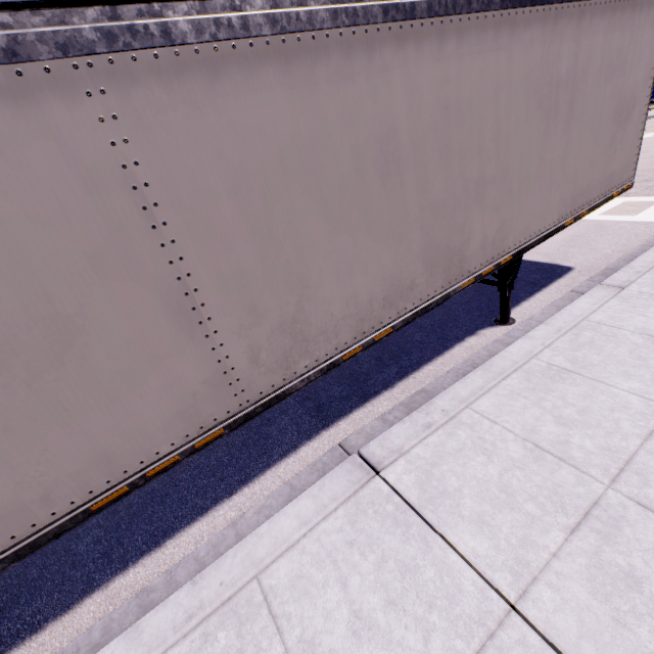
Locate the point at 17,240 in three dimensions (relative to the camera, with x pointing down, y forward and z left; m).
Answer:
(-0.47, 1.78, 1.68)

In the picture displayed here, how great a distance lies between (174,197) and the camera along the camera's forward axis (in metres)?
2.12

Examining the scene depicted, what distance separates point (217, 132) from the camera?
7.01 feet

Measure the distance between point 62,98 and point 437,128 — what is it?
289cm

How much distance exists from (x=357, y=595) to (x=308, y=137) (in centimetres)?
331

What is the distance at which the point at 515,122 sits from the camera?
3.68m

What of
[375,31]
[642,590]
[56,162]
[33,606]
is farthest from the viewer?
[33,606]

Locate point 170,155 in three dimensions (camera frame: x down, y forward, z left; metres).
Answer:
(-1.07, 2.04, 0.98)

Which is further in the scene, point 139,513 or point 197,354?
point 139,513

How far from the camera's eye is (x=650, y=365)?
357 cm

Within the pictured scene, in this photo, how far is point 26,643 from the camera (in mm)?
2783

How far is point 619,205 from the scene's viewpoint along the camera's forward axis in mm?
9930

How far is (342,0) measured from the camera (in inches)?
92.4

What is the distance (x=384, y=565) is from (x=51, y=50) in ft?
12.0

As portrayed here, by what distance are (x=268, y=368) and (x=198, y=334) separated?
689 millimetres

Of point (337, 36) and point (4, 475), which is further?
point (337, 36)

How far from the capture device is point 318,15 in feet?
7.36

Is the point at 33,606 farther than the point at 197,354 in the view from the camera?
Yes

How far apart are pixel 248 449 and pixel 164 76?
363 cm

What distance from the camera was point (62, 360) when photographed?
6.74 ft

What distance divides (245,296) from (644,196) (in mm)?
13728

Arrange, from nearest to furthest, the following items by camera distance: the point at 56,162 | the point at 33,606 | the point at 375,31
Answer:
the point at 56,162 < the point at 375,31 < the point at 33,606

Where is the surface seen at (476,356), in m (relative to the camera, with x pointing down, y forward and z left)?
(0.41, 4.59, -2.10)
